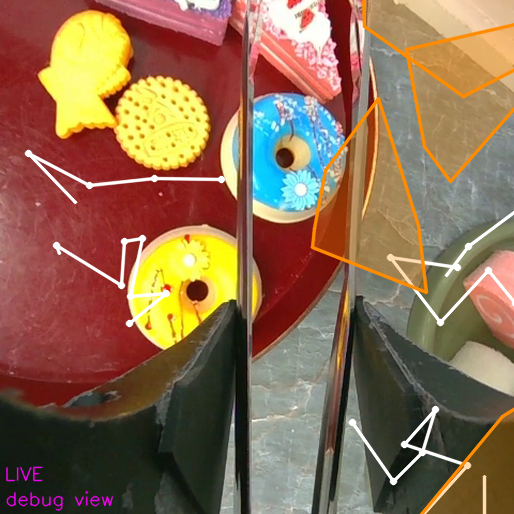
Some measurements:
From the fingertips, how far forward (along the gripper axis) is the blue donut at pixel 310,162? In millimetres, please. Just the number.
111
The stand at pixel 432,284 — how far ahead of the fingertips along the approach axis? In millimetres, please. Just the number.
95
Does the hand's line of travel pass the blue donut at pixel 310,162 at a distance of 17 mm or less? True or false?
false
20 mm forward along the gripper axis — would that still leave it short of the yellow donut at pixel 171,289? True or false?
true
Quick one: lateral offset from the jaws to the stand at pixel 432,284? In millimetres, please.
87 to the right
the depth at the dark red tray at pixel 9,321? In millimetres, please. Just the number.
235
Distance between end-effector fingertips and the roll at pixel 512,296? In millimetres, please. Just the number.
183
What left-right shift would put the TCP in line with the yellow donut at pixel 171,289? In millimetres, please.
62 to the left
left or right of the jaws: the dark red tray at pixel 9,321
left
